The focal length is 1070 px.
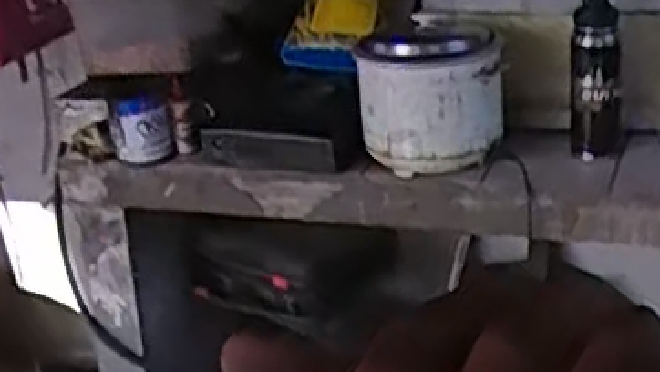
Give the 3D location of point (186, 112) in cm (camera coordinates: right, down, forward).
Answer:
(-23.7, -12.3, 178.2)

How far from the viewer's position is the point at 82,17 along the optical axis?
1.943m

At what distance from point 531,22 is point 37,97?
4.045 feet

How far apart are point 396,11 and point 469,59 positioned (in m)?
0.334

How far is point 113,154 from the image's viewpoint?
1.836m

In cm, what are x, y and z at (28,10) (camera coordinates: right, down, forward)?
(-59.0, -34.5, 211.3)

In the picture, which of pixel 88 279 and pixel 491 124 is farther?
pixel 88 279

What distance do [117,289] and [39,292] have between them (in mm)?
828

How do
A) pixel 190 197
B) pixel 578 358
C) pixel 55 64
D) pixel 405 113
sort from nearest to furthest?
pixel 578 358 < pixel 405 113 < pixel 190 197 < pixel 55 64

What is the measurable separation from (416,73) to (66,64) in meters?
1.081

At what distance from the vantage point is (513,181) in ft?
5.206

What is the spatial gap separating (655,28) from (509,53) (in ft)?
0.769

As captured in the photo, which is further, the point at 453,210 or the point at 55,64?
the point at 55,64

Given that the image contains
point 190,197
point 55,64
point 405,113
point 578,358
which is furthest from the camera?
point 55,64

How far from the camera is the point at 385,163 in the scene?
1608mm

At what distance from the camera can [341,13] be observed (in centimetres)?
185.7

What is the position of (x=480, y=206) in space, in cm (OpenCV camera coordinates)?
(23.2, 3.2, 164.6)

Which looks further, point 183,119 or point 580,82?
point 183,119

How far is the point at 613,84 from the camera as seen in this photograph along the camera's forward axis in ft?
5.249

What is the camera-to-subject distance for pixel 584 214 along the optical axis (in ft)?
5.027

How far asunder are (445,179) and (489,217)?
99mm

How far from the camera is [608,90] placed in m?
1.598

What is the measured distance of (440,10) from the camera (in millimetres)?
1730
